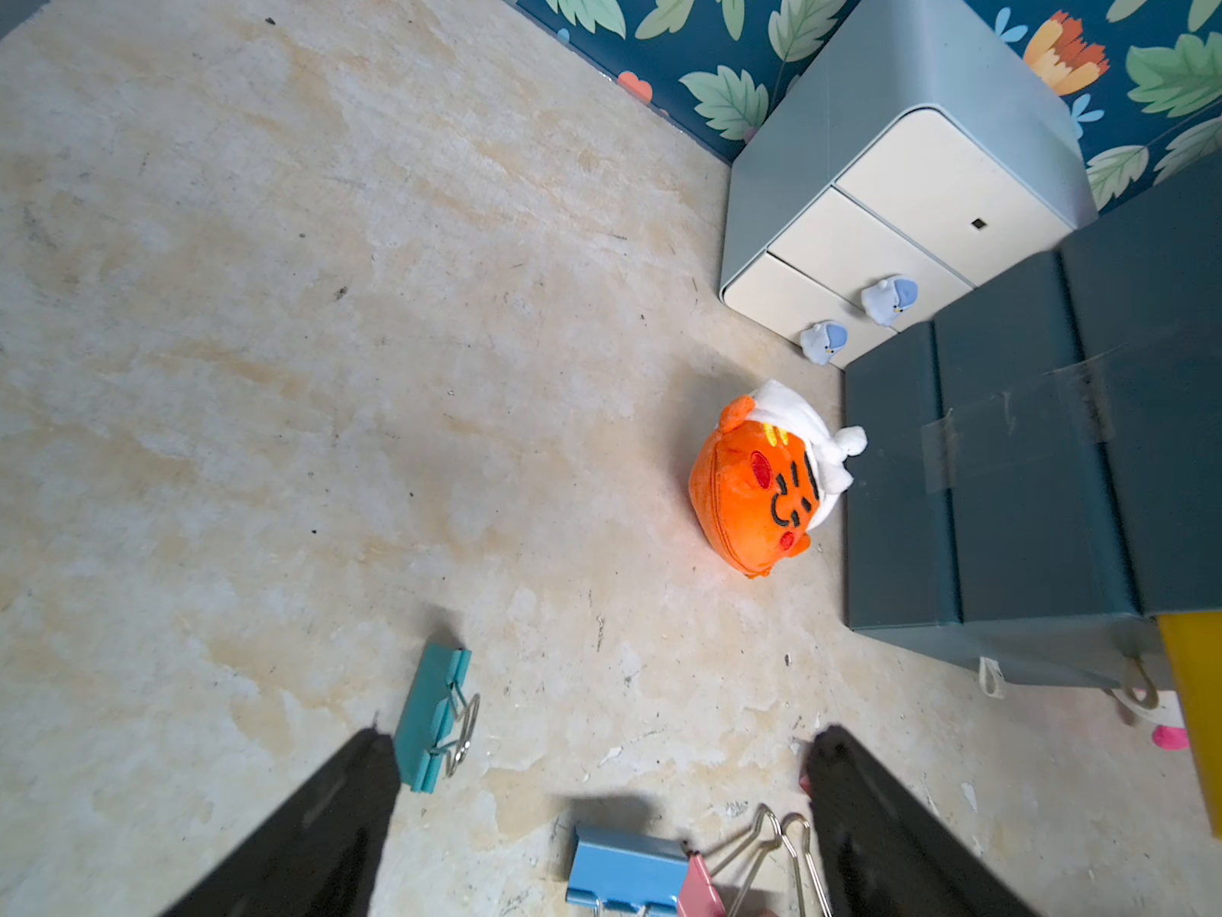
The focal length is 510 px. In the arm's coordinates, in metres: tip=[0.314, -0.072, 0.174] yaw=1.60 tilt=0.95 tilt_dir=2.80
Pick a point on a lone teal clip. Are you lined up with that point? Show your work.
Lone teal clip: at (431, 718)
Going straight down, the gripper lands at: (457, 717)
Error right in the image ≈ -0.011 m
Error up in the image ≈ 0.000 m
Image right, in the arm's axes = (cos(yaw), sin(yaw)) = (cos(1.60), sin(1.60)) = (-0.029, 1.000)
Image up, in the arm's axes = (-sin(yaw), cos(yaw)) = (-1.000, -0.029)
Move = error right × image right + error up × image up = -0.011 × (-0.029, 1.000) + 0.000 × (-1.000, -0.029) = (0.000, -0.011) m
Goal = tip + move = (0.314, -0.072) + (0.000, -0.011) = (0.314, -0.083) m
Distance to move = √(0.000² + (-0.011)²) = 0.011 m
Lined up (within 0.02 m)? 0.011 < 0.02, so yes
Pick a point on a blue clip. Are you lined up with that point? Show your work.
Blue clip: at (627, 870)
Going straight down, the gripper lands at: (457, 717)
Error right in the image ≈ 0.078 m
Error up in the image ≈ -0.058 m
Image right, in the arm's axes = (cos(yaw), sin(yaw)) = (cos(1.60), sin(1.60)) = (-0.029, 1.000)
Image up, in the arm's axes = (-sin(yaw), cos(yaw)) = (-1.000, -0.029)
Move = error right × image right + error up × image up = 0.078 × (-0.029, 1.000) + (-0.058) × (-1.000, -0.029) = (0.056, 0.080) m
Goal = tip + move = (0.314, -0.072) + (0.056, 0.080) = (0.370, 0.008) m
Distance to move = √(0.056² + 0.080²) = 0.098 m
Lined up (within 0.02 m)? 0.098 ≥ 0.02, so no
